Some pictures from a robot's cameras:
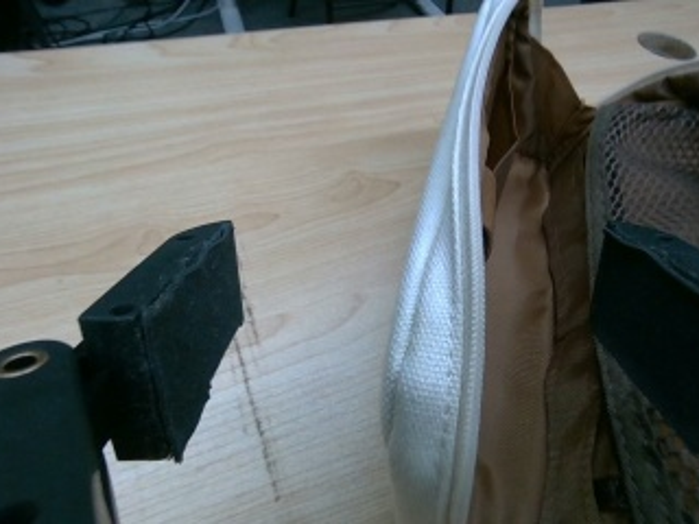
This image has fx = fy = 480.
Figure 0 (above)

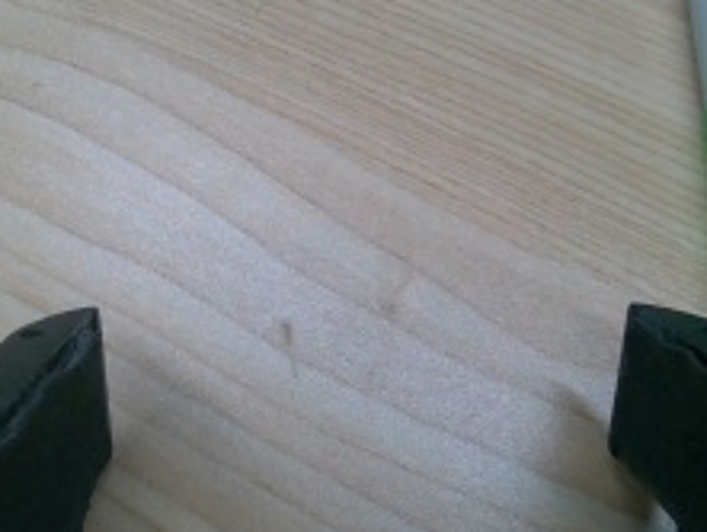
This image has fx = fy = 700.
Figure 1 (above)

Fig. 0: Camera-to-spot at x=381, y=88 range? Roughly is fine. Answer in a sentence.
It's about 313 millimetres away.

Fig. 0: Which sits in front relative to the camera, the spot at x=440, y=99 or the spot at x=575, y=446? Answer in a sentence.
The spot at x=575, y=446 is the nearer one.

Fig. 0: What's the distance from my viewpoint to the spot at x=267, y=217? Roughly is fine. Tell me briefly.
Somewhere near 234 millimetres.

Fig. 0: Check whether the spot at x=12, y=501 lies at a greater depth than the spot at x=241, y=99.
nope

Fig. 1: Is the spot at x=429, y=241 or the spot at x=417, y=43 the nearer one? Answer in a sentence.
The closer one is the spot at x=429, y=241.

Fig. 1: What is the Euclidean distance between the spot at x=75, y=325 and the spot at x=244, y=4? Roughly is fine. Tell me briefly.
Somewhere around 99 millimetres.

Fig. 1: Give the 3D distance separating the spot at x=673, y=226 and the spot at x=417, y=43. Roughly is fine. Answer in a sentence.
It's about 64 millimetres.

